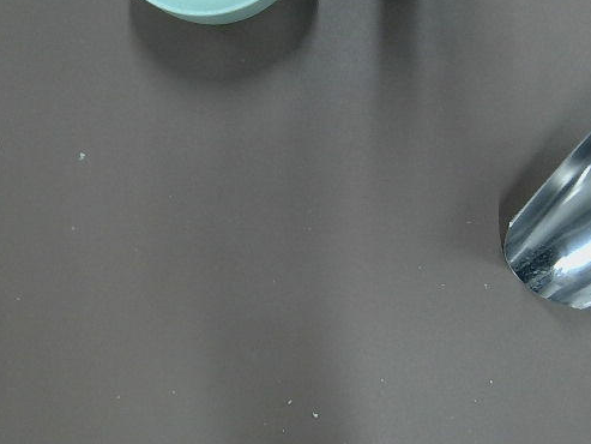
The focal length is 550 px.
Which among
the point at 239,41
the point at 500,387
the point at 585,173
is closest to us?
the point at 585,173

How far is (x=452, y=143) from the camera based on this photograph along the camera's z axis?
1.218ft

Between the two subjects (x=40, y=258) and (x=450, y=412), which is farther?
(x=40, y=258)

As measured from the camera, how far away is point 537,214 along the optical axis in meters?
0.344

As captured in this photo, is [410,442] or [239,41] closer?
[410,442]

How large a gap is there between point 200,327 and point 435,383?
16.3 cm

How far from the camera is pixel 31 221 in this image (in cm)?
40.1

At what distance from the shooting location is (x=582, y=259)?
1.116 feet

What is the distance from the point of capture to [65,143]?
0.401m

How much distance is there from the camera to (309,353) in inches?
14.75

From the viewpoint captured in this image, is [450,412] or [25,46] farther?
[25,46]

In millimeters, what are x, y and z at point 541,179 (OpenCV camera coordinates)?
(159, -27, 364)

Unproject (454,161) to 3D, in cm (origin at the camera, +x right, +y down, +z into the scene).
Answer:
(10.5, -4.0, 37.0)

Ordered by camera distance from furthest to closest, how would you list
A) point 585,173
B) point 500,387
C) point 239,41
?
point 239,41, point 500,387, point 585,173

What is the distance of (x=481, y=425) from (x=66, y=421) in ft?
0.946

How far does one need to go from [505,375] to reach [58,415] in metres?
0.312

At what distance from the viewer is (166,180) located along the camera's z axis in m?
0.391

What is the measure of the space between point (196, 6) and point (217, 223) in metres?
0.147

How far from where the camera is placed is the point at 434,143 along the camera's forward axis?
0.373 m

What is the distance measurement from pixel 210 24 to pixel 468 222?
224mm

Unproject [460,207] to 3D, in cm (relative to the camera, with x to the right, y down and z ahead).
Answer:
(10.9, -1.0, 36.8)

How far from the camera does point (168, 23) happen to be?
1.302 feet

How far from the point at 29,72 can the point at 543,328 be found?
0.401 m
